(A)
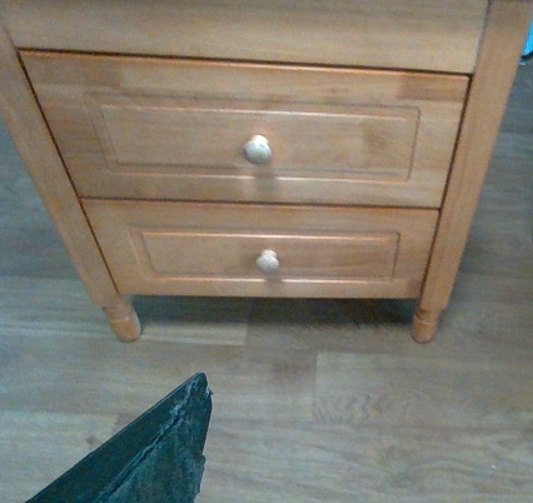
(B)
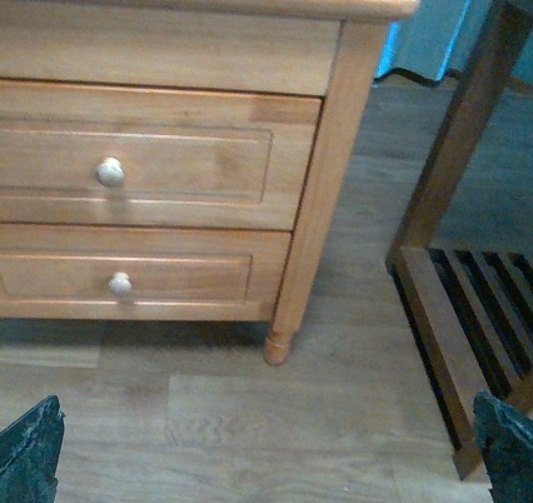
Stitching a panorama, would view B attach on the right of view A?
yes
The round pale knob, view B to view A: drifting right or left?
right
